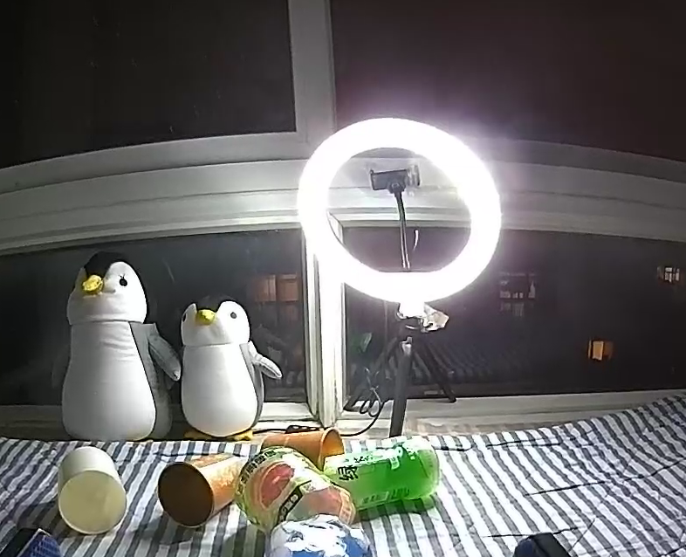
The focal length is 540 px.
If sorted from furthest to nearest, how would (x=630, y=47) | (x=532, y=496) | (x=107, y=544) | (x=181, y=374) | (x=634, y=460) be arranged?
(x=630, y=47) → (x=181, y=374) → (x=634, y=460) → (x=532, y=496) → (x=107, y=544)

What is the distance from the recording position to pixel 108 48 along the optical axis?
79.3 cm

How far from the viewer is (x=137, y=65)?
2.620 feet

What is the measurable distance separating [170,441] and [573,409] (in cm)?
68.2

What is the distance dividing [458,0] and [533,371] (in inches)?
25.76

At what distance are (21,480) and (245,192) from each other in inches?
20.44

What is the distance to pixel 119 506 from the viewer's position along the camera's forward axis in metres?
0.48

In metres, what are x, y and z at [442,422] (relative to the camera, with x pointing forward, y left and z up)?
(0.812, -0.158, -0.221)

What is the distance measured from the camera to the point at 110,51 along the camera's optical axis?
0.79 m

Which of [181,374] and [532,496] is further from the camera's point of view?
[181,374]

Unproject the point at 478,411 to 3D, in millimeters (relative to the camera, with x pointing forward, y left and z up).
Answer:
(862, -230, -215)

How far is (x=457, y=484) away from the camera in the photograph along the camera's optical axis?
0.59 metres

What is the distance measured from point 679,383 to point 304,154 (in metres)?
0.83

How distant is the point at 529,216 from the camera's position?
83.4 cm

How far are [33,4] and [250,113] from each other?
0.48 meters

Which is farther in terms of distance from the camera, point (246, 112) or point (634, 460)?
point (246, 112)

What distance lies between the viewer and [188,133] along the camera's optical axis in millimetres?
812

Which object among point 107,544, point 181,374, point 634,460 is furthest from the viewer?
point 181,374

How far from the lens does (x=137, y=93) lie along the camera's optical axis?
802mm

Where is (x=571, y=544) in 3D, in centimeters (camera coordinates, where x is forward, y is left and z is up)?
(44.6, -23.1, -24.6)

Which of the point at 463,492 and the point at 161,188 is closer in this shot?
the point at 463,492

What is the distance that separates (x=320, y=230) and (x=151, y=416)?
0.37 m

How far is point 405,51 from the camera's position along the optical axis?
2.706 feet
